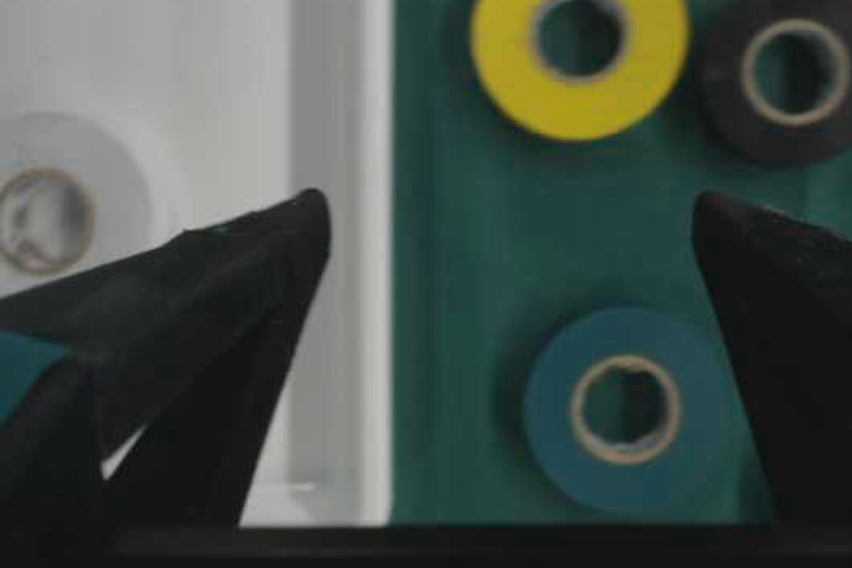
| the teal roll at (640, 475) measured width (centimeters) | 7.0 |
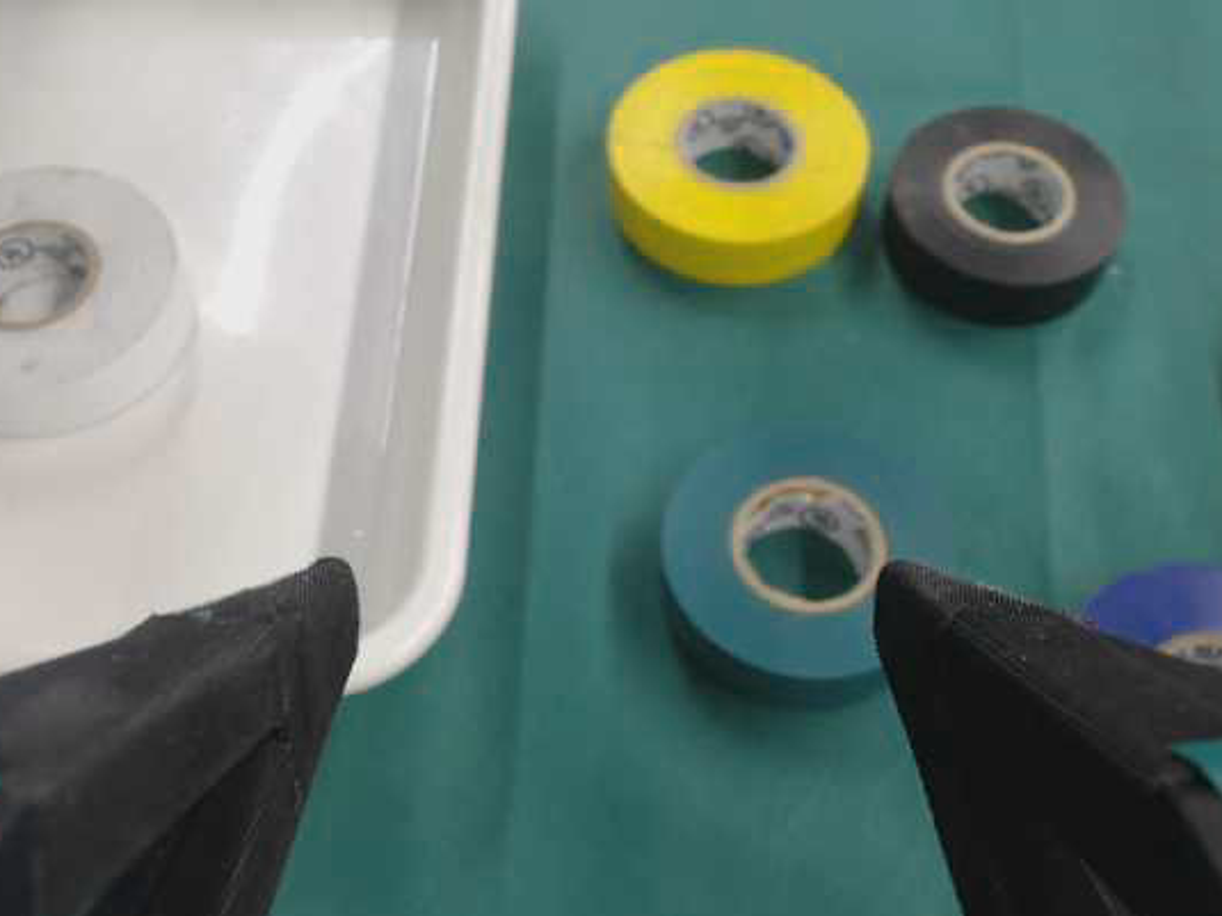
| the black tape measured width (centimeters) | 6.3 |
